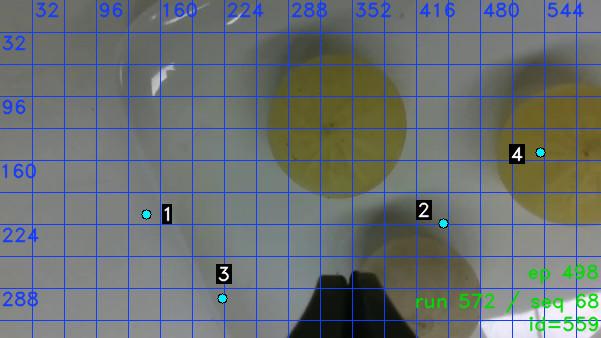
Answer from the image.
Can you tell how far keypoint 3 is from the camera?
24.2 centimetres.
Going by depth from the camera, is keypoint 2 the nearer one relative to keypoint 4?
Nope.
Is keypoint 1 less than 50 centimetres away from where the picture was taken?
Yep.
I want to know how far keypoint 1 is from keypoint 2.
13.7 centimetres.
